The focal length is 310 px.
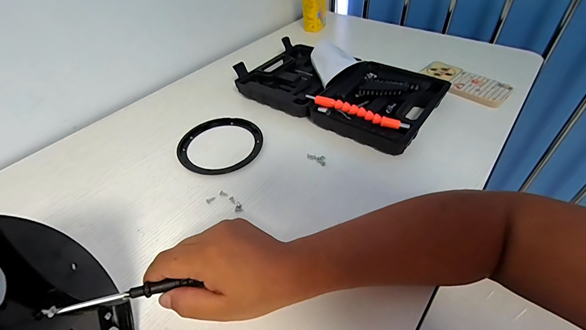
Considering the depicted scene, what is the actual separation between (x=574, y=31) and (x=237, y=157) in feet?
2.56

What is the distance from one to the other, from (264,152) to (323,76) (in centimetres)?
20.6

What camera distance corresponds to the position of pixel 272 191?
415 millimetres

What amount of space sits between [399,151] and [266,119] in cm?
23.0

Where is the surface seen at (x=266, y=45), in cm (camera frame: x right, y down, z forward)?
(-6.3, -29.1, 74.4)

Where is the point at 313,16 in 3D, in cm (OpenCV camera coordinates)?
(5.4, -39.2, 80.9)

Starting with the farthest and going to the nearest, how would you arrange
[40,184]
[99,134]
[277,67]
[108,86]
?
1. [108,86]
2. [277,67]
3. [99,134]
4. [40,184]

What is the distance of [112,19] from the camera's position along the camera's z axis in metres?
1.34

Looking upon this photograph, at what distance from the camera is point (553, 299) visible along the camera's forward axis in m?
0.25

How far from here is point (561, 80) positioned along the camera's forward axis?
0.76 meters

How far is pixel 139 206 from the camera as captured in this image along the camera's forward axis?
0.41 meters

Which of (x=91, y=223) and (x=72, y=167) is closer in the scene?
(x=91, y=223)

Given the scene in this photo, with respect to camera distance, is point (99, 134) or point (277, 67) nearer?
point (99, 134)

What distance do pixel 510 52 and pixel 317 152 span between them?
58.6 centimetres

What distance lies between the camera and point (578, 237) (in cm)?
22.6

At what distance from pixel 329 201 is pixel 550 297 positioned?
234 millimetres

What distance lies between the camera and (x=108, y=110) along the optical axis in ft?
4.36

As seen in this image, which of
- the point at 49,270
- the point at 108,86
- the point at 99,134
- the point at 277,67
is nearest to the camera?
the point at 49,270

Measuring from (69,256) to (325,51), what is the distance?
1.708ft

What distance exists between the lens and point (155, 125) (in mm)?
554

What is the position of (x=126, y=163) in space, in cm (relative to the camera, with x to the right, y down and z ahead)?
(-25.9, -0.2, 47.5)

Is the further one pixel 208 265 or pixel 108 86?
pixel 108 86

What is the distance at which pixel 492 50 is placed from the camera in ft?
2.44
